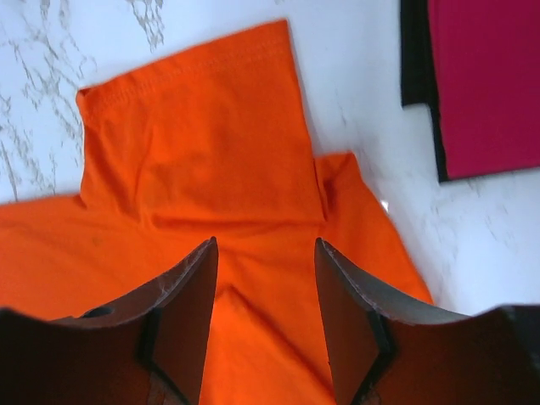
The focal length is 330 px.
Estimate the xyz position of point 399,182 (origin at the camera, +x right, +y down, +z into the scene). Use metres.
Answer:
(0.079, -0.012, 0.201)

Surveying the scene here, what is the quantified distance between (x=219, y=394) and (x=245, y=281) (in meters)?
0.10

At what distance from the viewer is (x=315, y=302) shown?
227 mm

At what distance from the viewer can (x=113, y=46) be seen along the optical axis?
8.94 inches

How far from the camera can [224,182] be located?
221 millimetres

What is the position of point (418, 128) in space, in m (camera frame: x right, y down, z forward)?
(0.087, -0.043, 0.193)

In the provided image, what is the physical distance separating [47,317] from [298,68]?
29.6cm

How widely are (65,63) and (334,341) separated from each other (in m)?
0.26

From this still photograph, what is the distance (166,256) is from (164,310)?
0.586ft

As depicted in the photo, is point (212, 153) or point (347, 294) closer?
point (347, 294)

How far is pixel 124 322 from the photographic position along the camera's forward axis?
61 millimetres

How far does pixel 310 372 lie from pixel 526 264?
15.3 cm

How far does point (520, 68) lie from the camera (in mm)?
153

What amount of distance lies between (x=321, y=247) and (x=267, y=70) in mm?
121

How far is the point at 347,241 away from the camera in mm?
205

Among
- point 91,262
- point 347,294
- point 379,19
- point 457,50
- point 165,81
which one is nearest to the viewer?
point 347,294

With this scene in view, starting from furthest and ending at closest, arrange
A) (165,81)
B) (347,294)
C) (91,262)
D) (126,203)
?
(91,262) > (126,203) > (165,81) > (347,294)

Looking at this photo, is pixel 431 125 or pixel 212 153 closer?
pixel 431 125

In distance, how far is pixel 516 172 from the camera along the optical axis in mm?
186

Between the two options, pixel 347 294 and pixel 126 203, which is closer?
pixel 347 294

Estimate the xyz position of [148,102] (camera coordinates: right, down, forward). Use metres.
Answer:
(-0.082, -0.068, 0.223)

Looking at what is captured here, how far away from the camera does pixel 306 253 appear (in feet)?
0.72

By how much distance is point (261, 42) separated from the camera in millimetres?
200
